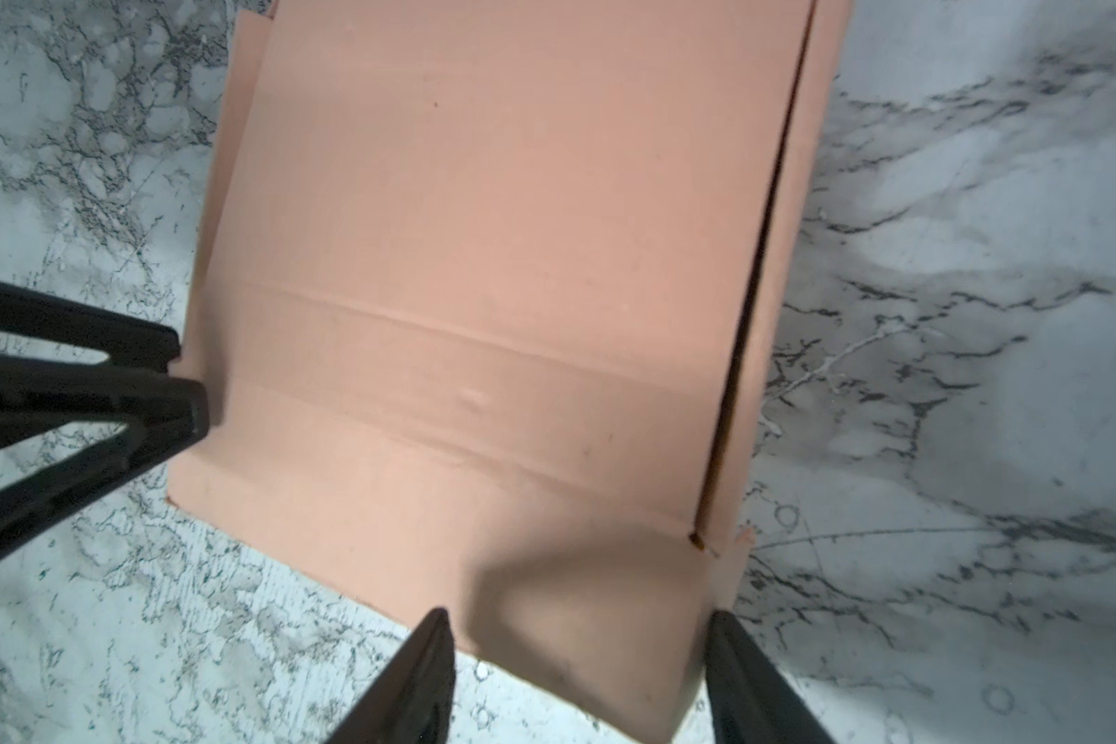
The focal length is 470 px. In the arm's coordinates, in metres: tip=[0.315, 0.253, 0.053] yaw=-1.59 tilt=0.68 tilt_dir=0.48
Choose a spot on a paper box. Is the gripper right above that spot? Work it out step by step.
Paper box: at (506, 186)
Where the gripper would land: (575, 638)
Offset right in the picture: about -0.012 m
Offset up in the picture: about 0.089 m
Picture right, in the arm's axes = (cos(yaw), sin(yaw)) = (cos(-1.59), sin(-1.59)) = (-0.019, -1.000)
Picture up, in the arm's axes = (-sin(yaw), cos(yaw)) = (1.000, -0.019)
Move = offset right * picture right + offset up * picture up = -0.012 * (-0.019, -1.000) + 0.089 * (1.000, -0.019) = (0.089, 0.010) m
New position = tip + move = (0.315, 0.253) + (0.089, 0.010) = (0.404, 0.263) m
Length of the move = sqrt(0.089^2 + 0.010^2) = 0.090 m
Lined up (within 0.02 m)? 0.090 >= 0.02, so no
